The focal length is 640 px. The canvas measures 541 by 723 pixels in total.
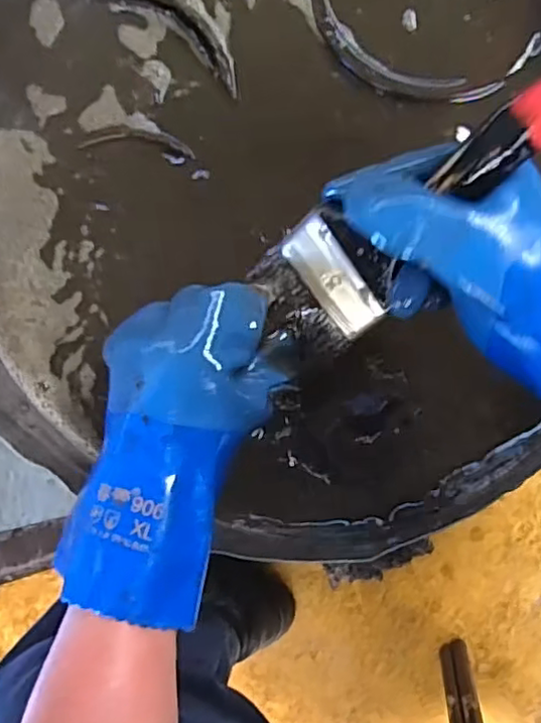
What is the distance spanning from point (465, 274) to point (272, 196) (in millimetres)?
259

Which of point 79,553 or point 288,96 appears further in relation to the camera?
point 288,96

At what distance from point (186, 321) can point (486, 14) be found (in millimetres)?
343

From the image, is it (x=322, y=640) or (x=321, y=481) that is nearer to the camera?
(x=321, y=481)

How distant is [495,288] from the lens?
0.29 m

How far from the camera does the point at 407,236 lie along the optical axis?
31.5 centimetres

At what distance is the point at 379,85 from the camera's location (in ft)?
1.69

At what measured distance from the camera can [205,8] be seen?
21.98 inches

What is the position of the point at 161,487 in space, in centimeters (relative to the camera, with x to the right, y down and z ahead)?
(-5.6, 6.9, 34.6)

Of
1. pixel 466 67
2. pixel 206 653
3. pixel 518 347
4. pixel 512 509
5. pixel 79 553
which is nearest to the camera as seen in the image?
pixel 518 347

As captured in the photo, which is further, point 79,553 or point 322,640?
point 322,640

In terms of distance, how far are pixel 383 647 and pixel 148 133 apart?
0.60m

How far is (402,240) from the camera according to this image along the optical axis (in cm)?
31.5

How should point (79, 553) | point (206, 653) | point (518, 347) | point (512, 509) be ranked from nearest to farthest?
point (518, 347) < point (79, 553) < point (206, 653) < point (512, 509)

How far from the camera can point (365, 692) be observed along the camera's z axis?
0.74 metres

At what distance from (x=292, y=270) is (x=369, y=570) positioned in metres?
0.47

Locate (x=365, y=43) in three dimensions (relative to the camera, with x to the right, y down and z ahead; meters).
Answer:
(0.076, -0.231, 0.520)

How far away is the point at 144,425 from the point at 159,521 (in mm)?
52

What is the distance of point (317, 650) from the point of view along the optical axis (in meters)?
0.76

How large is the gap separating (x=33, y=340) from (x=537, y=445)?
40.0 centimetres

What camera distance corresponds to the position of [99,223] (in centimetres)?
55.6

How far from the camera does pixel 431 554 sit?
0.73 meters

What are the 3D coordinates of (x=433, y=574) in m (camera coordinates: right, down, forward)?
(0.199, 0.260, 0.728)
